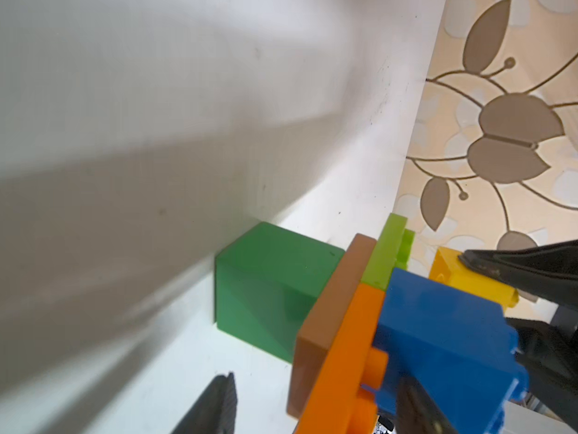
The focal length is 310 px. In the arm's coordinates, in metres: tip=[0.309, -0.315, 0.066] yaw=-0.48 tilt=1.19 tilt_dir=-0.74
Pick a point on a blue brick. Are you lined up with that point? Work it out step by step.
Blue brick: at (449, 341)
Spot straight below the gripper: (190, 333)
Offset right in the image ≈ 0.020 m
Offset up in the image ≈ 0.015 m (as if seen from straight overhead; perspective puts the point's pixel below the landing spot)
Image right, in the arm's axes = (cos(yaw), sin(yaw)) = (cos(-0.48), sin(-0.48)) = (0.887, -0.462)
Image up, in the arm's axes = (-sin(yaw), cos(yaw)) = (0.462, 0.887)
Move = offset right × image right + offset up × image up = 0.020 × (0.887, -0.462) + 0.015 × (0.462, 0.887) = (0.025, 0.004) m
New position = tip + move = (0.309, -0.315) + (0.025, 0.004) = (0.334, -0.311) m
Length of the move = √(0.025² + 0.004²) = 0.025 m
Lined up (within 0.02 m)? 0.025 ≥ 0.02, so no
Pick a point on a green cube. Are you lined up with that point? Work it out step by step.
Green cube: at (276, 268)
Spot straight below the gripper: (190, 333)
Offset right in the image ≈ 0.026 m
Offset up in the image ≈ 0.013 m
Image right, in the arm's axes = (cos(yaw), sin(yaw)) = (cos(-0.48), sin(-0.48)) = (0.887, -0.462)
Image up, in the arm's axes = (-sin(yaw), cos(yaw)) = (0.462, 0.887)
Move = offset right × image right + offset up × image up = 0.026 × (0.887, -0.462) + 0.013 × (0.462, 0.887) = (0.029, 0.000) m
New position = tip + move = (0.309, -0.315) + (0.029, 0.000) = (0.338, -0.315) m
Length of the move = √(0.029² + 0.000²) = 0.029 m
Lined up (within 0.02 m)? 0.029 ≥ 0.02, so no
